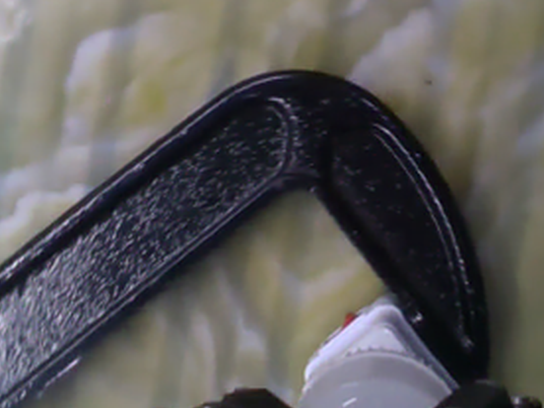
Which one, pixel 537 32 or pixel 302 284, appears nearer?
pixel 537 32

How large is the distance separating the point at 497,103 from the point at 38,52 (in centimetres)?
17.7

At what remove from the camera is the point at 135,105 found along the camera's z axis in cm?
34.8

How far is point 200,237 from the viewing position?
0.334m

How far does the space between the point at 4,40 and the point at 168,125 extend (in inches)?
2.80

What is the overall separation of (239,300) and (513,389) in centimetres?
10.9

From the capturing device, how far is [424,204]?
31.6 centimetres

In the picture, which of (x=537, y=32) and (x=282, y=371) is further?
(x=282, y=371)

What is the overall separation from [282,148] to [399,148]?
4.3 cm

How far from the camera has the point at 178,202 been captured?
1.101ft

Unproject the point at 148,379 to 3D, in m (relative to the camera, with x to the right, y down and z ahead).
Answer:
(-0.046, 0.067, 0.354)

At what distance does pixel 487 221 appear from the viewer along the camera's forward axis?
32.9cm

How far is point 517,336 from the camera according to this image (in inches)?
12.97

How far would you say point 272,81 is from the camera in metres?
0.327

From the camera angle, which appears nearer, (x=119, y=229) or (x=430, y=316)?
(x=430, y=316)

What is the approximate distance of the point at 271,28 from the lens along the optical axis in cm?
33.8

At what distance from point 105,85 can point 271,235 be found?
86 mm

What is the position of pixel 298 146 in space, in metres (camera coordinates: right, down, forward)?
(0.010, -0.021, 0.324)

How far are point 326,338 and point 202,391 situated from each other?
51 mm

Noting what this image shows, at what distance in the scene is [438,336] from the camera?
315 millimetres

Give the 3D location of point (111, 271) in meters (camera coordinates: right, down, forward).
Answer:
(-0.059, 0.024, 0.341)
